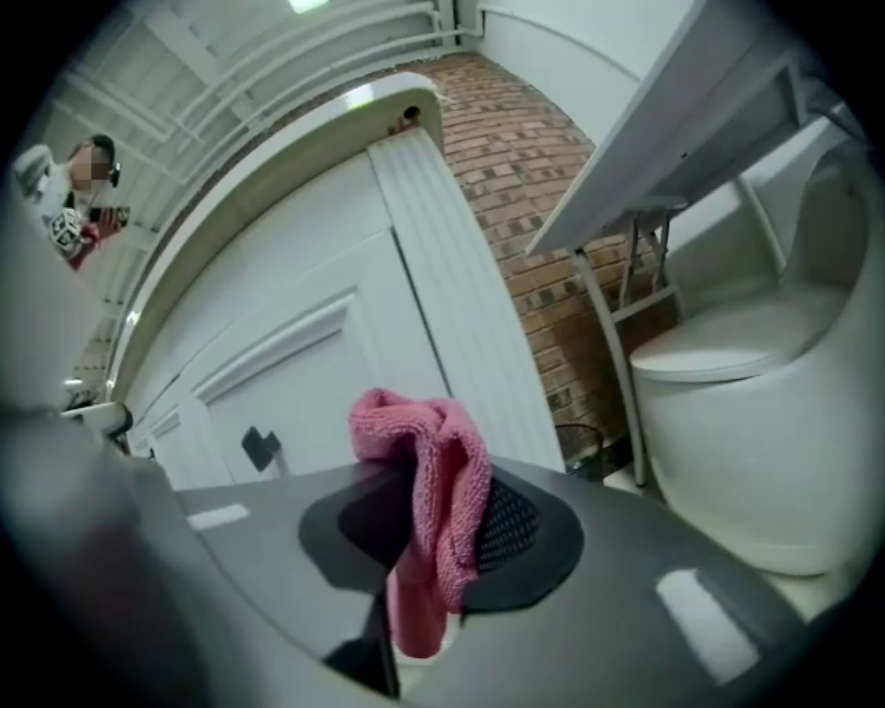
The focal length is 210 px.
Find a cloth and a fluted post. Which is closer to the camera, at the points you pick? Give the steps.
Cloth: at (432, 512), depth ≈ 7.5 cm
Fluted post: at (457, 277), depth ≈ 11.6 cm
Comparison: 7.5 < 11.6
Answer: cloth
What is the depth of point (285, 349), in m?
0.123
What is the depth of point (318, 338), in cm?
12.2
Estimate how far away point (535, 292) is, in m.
0.584
